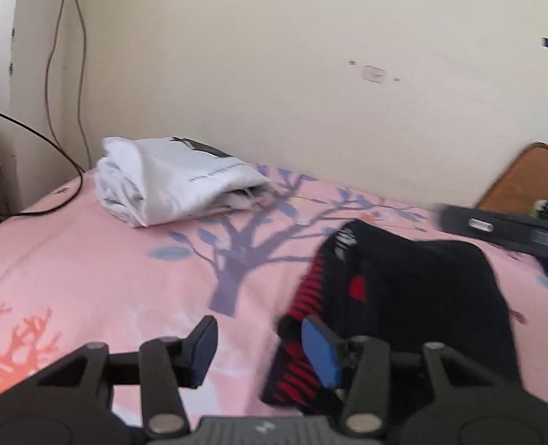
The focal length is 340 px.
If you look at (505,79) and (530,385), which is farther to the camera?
(505,79)

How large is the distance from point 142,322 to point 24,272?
13.7cm

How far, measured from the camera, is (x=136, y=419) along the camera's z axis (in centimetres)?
16.1

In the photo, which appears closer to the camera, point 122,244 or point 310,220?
point 122,244

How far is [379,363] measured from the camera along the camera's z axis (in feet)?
0.266

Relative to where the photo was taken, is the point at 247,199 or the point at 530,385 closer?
the point at 530,385

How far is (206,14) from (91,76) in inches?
9.75

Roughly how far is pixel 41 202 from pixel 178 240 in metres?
0.204

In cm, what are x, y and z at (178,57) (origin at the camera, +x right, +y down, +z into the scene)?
(-15.8, -28.0, 49.8)

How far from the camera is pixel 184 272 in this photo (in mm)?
294

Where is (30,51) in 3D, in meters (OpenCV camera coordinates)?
(-0.409, -0.301, 0.401)

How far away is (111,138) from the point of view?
0.428 m

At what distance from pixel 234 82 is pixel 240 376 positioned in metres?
0.455

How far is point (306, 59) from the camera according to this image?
48.5cm

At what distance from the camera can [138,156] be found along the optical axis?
390mm

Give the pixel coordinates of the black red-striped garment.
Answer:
(405, 296)

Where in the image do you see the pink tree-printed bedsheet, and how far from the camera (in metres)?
(86, 260), 0.279 metres

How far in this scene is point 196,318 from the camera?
0.246m

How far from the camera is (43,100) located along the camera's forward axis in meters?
0.480
